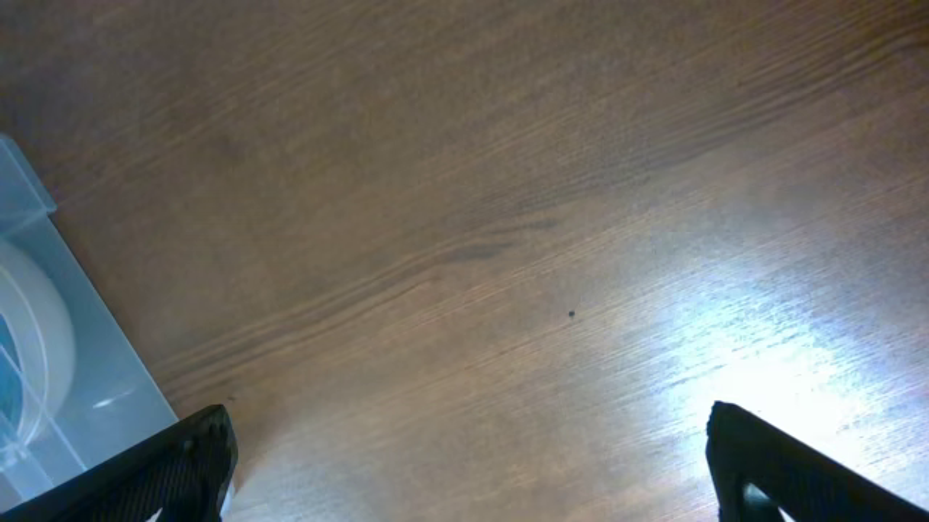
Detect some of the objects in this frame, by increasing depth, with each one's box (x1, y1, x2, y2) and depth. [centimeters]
- white tape roll: [0, 241, 75, 445], 32.7 cm
- clear plastic container: [0, 135, 177, 512], 38.8 cm

